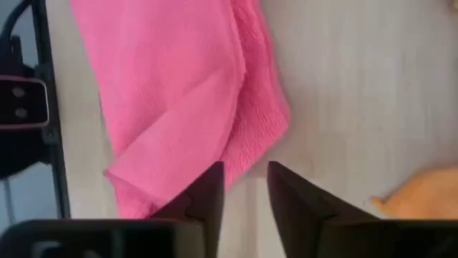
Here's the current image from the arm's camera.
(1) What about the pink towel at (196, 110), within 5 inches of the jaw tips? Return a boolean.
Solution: true
